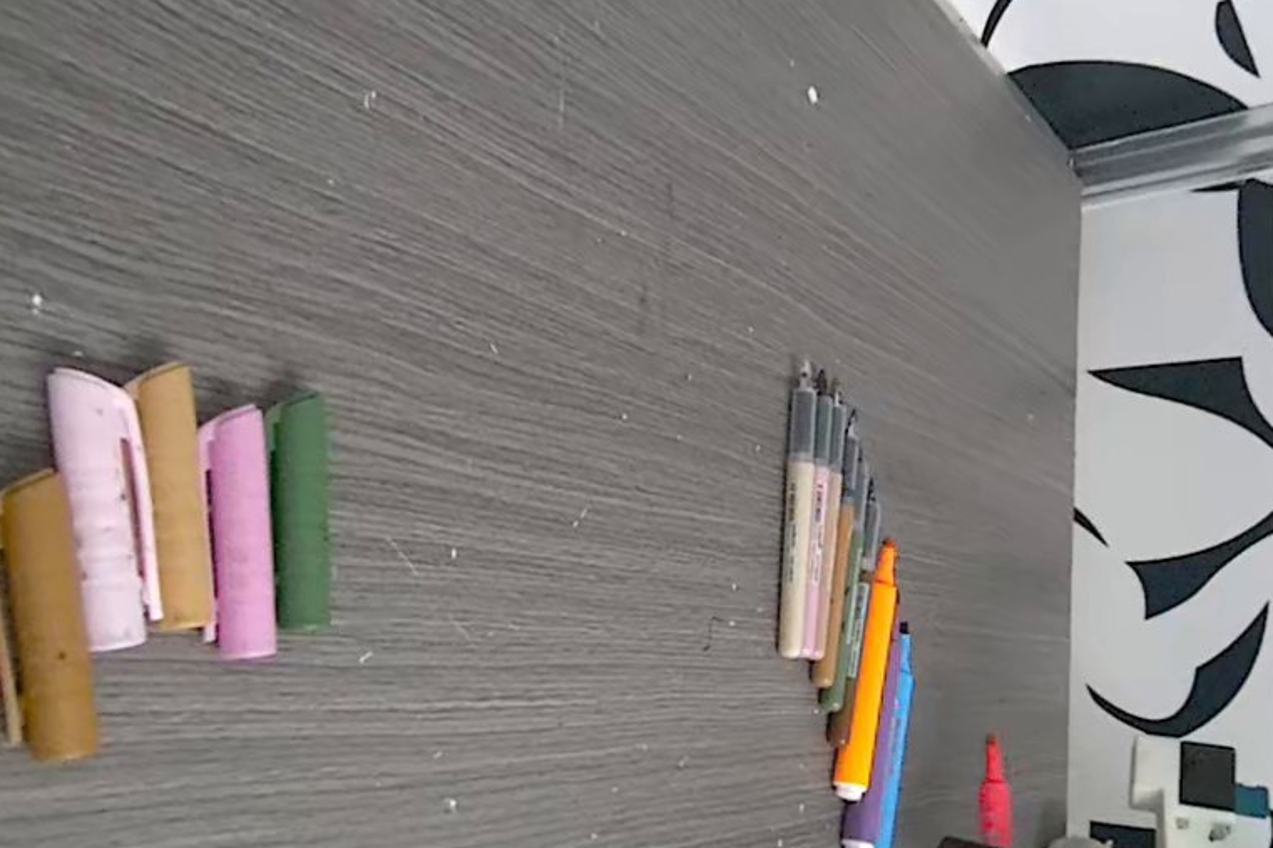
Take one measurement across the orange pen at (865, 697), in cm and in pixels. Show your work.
True size ~ 11.8 cm
Edges: (847, 798), (894, 548)
Size in pixels = sqrt((894 - 847)**2 + (798 - 548)**2) = 254 px
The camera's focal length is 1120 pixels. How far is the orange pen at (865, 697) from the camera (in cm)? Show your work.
Depth = focal length * true size / size in pixels = 1120 * 11.8 / 254 = 52.0 cm
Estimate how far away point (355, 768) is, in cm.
31.5
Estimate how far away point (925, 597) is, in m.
0.618
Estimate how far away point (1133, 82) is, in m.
0.789
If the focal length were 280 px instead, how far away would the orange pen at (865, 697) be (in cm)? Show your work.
Depth = focal length * true size / size in pixels = 280 * 11.8 / 254 = 13.0 cm
